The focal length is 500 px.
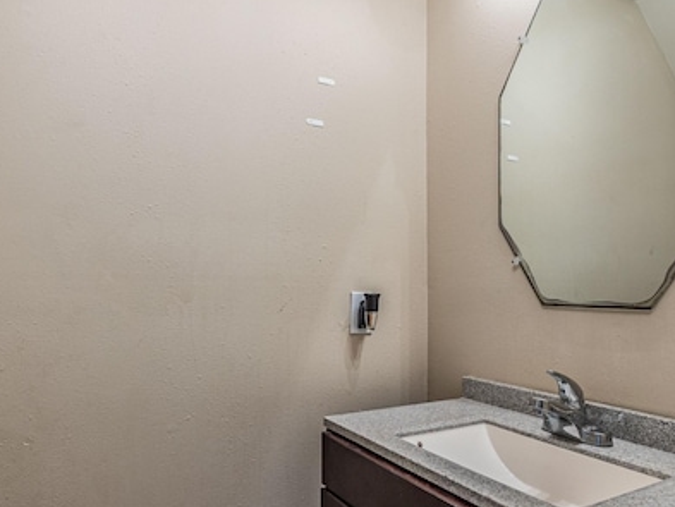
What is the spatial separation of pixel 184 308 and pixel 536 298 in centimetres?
96

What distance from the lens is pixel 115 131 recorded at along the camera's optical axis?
4.24 feet

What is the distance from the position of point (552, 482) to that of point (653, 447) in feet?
0.73

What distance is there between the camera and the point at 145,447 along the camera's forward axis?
1.26m

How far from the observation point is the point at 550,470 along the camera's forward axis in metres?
1.15

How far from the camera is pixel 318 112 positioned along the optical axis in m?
1.58

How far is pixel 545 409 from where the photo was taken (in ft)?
4.03

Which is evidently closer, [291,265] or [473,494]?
[473,494]

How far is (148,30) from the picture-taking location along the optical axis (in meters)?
1.35

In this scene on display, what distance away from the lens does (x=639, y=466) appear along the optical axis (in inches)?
39.0

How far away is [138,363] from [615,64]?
1.40 meters

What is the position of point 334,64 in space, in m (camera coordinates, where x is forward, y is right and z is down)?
(1.62, -0.02, -0.58)

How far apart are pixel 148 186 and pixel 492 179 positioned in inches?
38.9

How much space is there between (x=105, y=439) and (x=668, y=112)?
60.2 inches

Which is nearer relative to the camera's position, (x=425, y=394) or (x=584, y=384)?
(x=584, y=384)

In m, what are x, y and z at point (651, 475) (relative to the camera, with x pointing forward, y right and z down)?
(0.97, 0.60, 0.43)

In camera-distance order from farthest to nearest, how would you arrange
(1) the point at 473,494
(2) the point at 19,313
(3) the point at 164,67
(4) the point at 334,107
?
(4) the point at 334,107 → (3) the point at 164,67 → (2) the point at 19,313 → (1) the point at 473,494

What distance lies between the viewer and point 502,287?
1493mm

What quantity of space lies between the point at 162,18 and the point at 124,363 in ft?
3.04

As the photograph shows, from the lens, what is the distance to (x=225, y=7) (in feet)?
4.80

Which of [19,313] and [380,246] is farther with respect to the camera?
[380,246]

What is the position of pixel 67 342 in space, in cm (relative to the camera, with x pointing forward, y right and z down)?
(119, -68, 22)

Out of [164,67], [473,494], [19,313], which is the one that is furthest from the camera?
[164,67]
